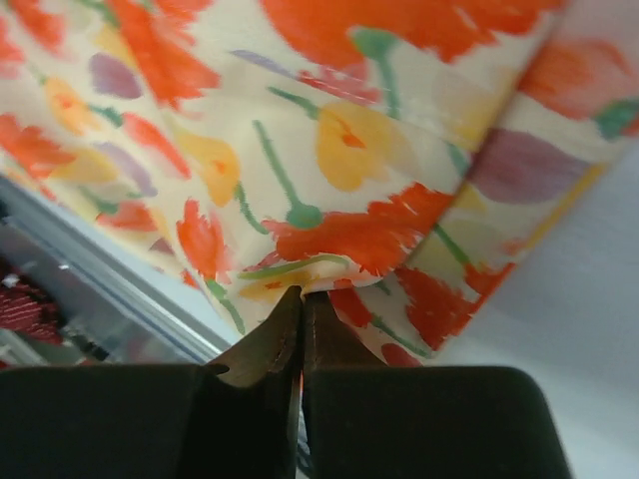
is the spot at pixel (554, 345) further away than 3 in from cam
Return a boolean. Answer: True
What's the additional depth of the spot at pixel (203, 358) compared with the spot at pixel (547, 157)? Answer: Approx. 10.6 in
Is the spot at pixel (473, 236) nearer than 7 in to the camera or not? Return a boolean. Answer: True
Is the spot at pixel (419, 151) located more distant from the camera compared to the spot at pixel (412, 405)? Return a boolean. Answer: True
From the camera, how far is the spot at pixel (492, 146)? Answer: Approx. 3.6 in
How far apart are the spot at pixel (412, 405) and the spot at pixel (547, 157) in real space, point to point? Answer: Approx. 2.8 in
